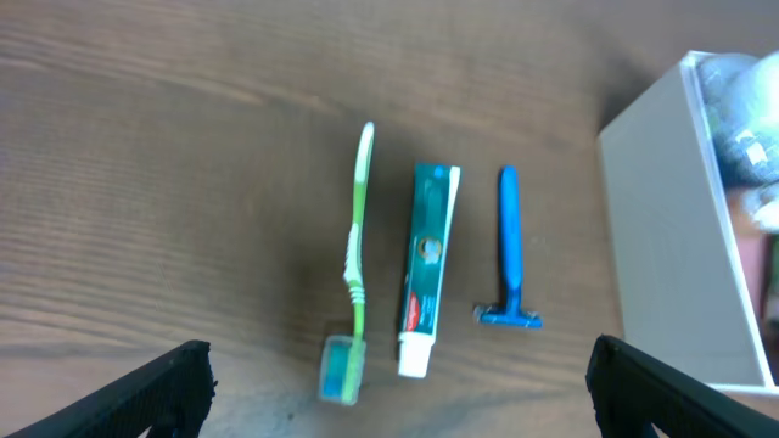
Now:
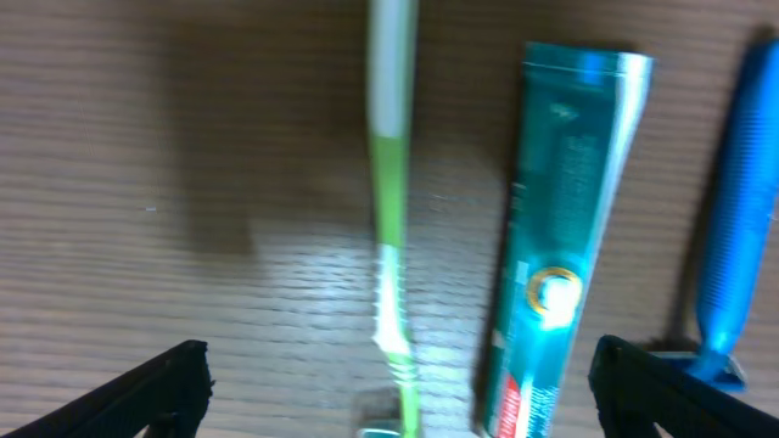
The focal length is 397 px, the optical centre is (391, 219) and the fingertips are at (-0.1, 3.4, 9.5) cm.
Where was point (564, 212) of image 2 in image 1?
[432, 214]
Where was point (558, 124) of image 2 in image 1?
[428, 186]
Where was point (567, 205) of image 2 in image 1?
[433, 212]
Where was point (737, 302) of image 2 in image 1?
[515, 263]
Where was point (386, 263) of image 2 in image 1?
[354, 230]
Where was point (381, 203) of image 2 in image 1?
[354, 205]
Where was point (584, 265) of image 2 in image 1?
[443, 238]
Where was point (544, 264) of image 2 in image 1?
[425, 235]
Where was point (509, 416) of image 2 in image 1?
[412, 313]
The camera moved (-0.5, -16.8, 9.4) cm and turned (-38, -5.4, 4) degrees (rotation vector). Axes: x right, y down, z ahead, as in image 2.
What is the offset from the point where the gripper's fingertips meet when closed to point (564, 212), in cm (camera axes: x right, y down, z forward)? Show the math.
Match in image 1: (432, 214)
Lens distortion: small
Corrected for the turn = (432, 214) rotated by (38, 5.4, -4) degrees = (477, -108)
Shift in y = -108 - 212 = -320 px
Pixels from centre = -108 - 219 = -327 px
Depth = (focal length · move down - pixels from centre · move ahead) / shift = (397 · (-16.8) - (-327) · 9.4) / (-320) = (-6669.6 - (-3073.8)) / (-320) = -3595.8 / (-320) = 11.2 cm
Right of the camera = (x - centre x) · depth / focal length = (564 - 391) · 11.2 / 397 = 4.9 cm
Down from the camera = (y - centre y) · depth / focal length = (212 - 219) · 11.2 / 397 = -0.2 cm
Offset = (right, down, depth) - fingertips = (4.9, -0.2, 11.2) - (-0.1, 3.4, 9.5) = (5.0, -3.6, 1.7) cm
Between the fingers? no
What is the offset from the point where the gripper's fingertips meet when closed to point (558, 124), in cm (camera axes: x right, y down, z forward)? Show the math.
Match in image 1: (428, 186)
Lens distortion: small
Corrected for the turn = (428, 186) rotated by (38, 5.4, -4) degrees = (473, -158)
Shift in y = -158 - 124 = -282 px
Pixels from centre = -158 - 219 = -377 px
Depth = (focal length · move down - pixels from centre · move ahead) / shift = (397 · (-16.8) - (-377) · 9.4) / (-282) = (-6669.6 - (-3543.8)) / (-282) = -3125.8 / (-282) = 11.1 cm
Right of the camera = (x - centre x) · depth / focal length = (558 - 391) · 11.1 / 397 = 4.7 cm
Down from the camera = (y - centre y) · depth / focal length = (124 - 219) · 11.1 / 397 = -2.7 cm
Offset = (right, down, depth) - fingertips = (4.7, -2.7, 11.1) - (-0.1, 3.4, 9.5) = (4.8, -6.1, 1.6) cm
Between the fingers? no
